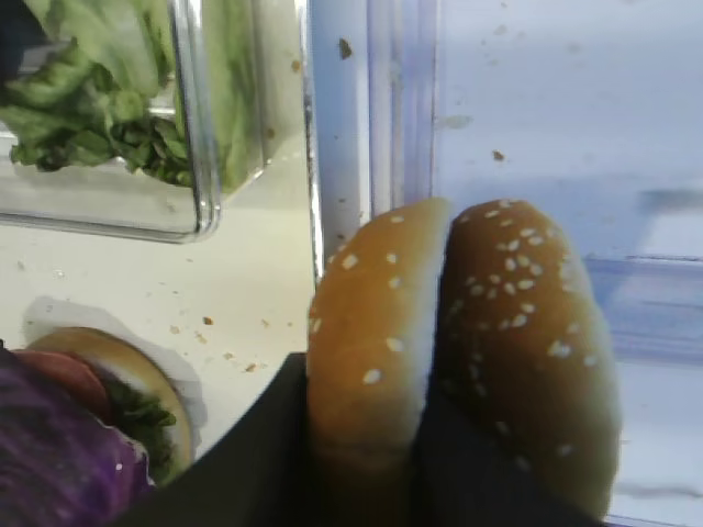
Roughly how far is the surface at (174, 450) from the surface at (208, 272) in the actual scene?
8.2 cm
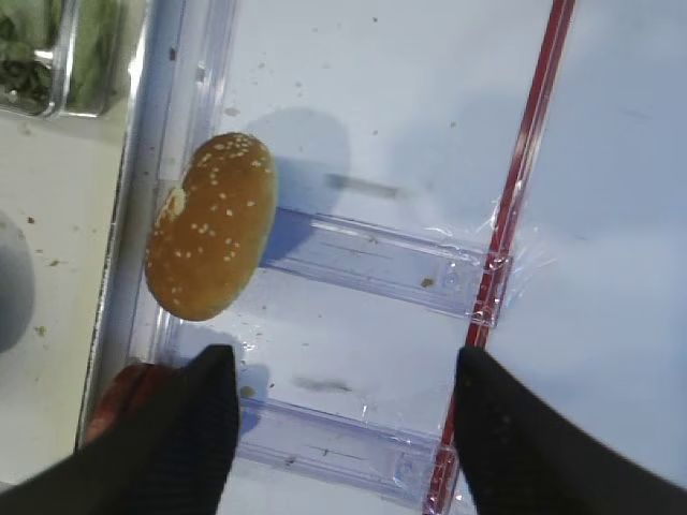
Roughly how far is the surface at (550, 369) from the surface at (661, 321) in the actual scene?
6.1 cm
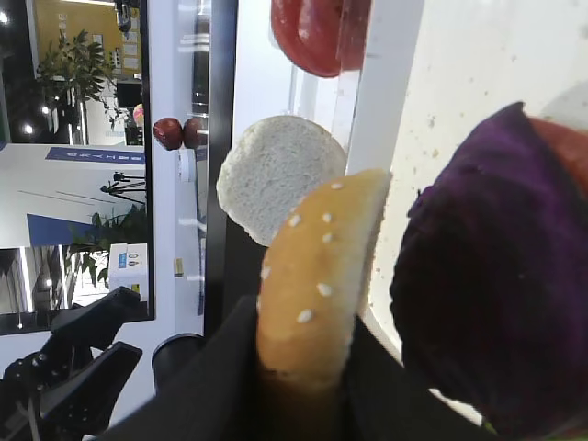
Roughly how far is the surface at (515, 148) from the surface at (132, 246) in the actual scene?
211.5 cm
